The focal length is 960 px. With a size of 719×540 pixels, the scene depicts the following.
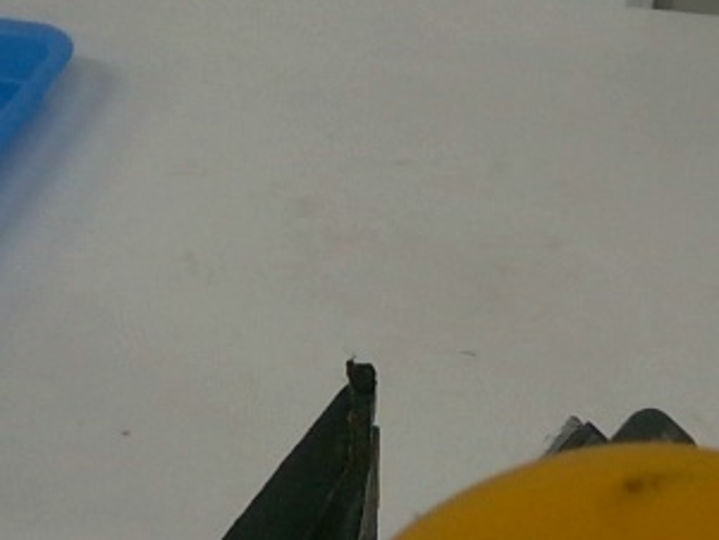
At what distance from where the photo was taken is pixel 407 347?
0.44 metres

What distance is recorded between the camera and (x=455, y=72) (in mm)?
599

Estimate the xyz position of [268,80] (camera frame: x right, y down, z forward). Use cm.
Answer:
(-5.5, -11.7, 59.4)

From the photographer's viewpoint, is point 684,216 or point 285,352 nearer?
point 285,352

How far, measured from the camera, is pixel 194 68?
602mm

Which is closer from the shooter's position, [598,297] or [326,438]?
[326,438]

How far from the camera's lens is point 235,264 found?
1.578 feet

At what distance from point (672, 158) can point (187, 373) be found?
0.30m

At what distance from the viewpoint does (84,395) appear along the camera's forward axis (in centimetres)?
42.6

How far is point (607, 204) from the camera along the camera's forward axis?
1.667 ft

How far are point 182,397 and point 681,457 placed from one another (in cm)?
36.6

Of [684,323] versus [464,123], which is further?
[464,123]

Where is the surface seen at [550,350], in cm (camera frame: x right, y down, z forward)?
(8.9, 3.7, 43.9)

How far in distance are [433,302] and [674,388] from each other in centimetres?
11.9

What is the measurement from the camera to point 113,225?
0.50 m

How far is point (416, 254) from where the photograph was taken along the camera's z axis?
1.591 ft

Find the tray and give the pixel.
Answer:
[27,58]

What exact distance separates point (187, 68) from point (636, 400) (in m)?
0.35
